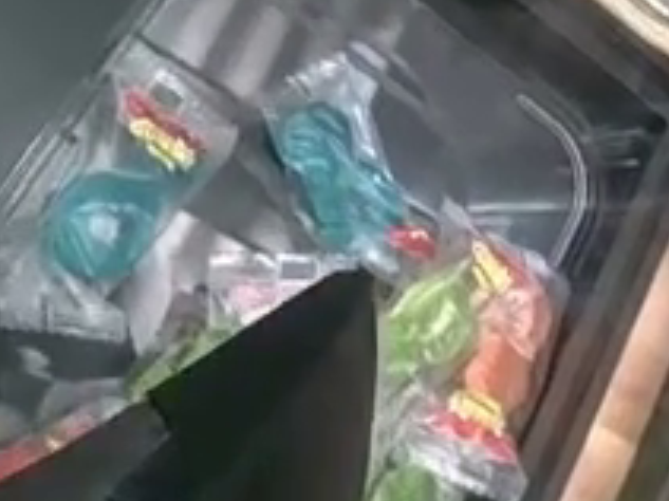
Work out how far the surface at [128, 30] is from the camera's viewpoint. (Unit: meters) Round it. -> 0.27 m
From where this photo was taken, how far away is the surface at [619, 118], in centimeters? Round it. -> 32 cm
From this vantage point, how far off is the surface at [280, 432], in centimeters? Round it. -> 8 cm
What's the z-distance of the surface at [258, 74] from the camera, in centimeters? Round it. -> 28 cm
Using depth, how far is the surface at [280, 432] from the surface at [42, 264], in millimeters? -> 197 mm
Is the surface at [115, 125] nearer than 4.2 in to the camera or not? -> No
